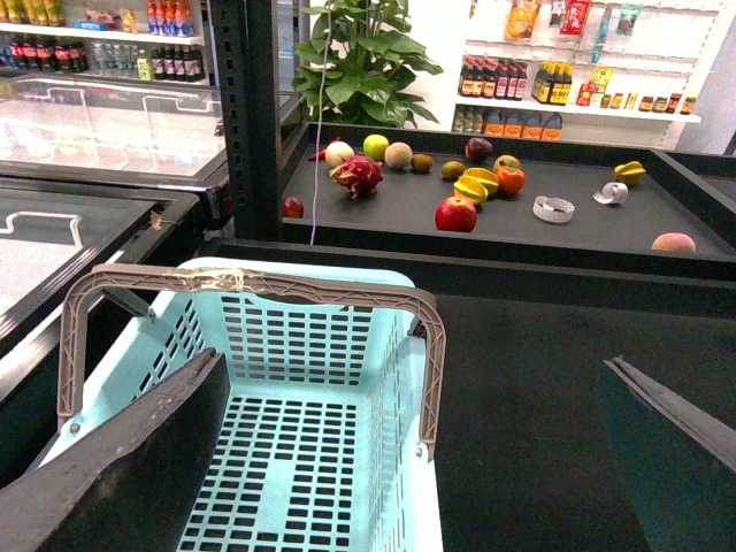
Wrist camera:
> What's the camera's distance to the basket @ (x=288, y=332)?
611mm
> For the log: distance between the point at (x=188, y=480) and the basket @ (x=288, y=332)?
534mm
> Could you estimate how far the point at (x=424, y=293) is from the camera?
339mm
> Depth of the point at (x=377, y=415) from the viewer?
559mm
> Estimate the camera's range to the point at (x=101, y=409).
380mm
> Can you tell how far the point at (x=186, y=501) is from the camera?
83mm
